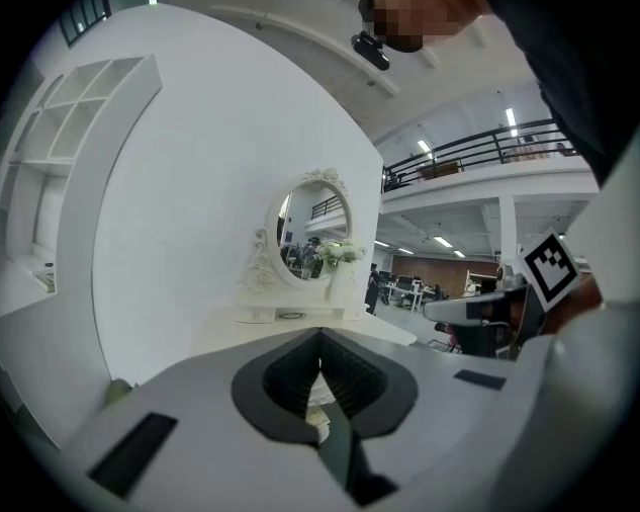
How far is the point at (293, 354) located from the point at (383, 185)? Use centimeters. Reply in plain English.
Straight-line distance, the point at (293, 354) to the point at (383, 185): 392.8 cm.
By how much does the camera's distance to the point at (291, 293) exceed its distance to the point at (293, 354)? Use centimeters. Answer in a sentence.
The difference in camera distance, the point at (291, 293) minus the point at (293, 354), is 68.9 cm.
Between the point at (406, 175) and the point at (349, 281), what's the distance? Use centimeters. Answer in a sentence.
The point at (349, 281) lies at a distance from the point at (406, 175) of about 324.4 cm.
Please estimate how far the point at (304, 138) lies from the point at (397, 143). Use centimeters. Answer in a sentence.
The vector from the point at (304, 138) to the point at (397, 143) has a length of 489.2 cm.
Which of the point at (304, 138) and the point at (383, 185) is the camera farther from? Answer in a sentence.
Comparing how far the point at (304, 138) and the point at (383, 185) are from the camera, the farther is the point at (383, 185).
